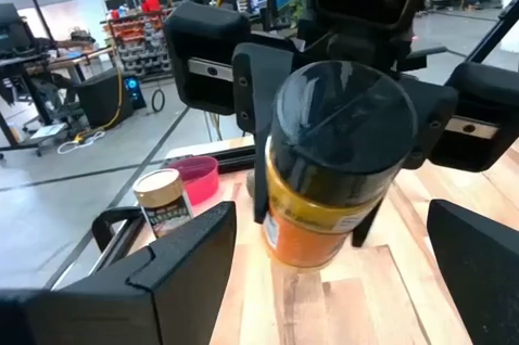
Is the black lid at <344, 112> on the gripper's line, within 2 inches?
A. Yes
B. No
A.
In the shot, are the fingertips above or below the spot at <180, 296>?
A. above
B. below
A.
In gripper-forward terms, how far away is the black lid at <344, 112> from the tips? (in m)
0.006 metres
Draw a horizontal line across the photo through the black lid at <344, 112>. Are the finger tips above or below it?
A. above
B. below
B.
